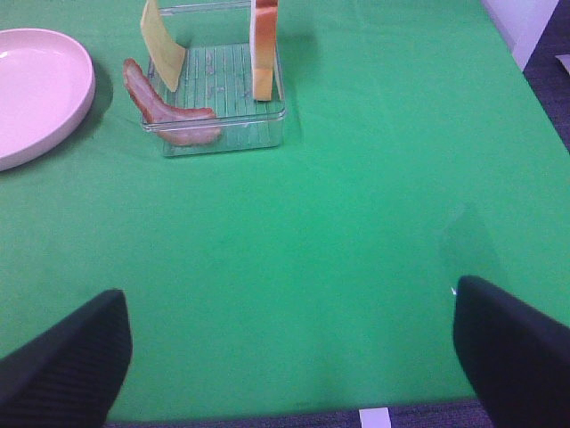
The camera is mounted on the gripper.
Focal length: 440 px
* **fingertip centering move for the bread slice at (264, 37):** 0.01 metres left; 0.06 metres up
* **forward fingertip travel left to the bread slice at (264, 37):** 0.34 metres
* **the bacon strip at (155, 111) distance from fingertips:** 0.34 metres
